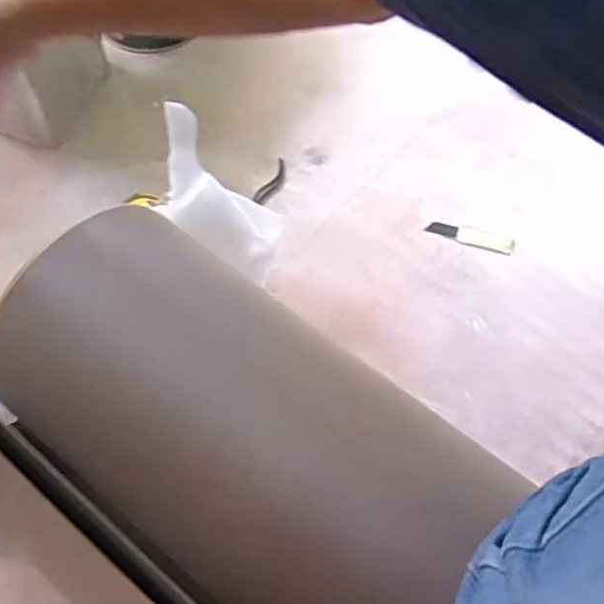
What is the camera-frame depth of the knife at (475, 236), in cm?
74.8
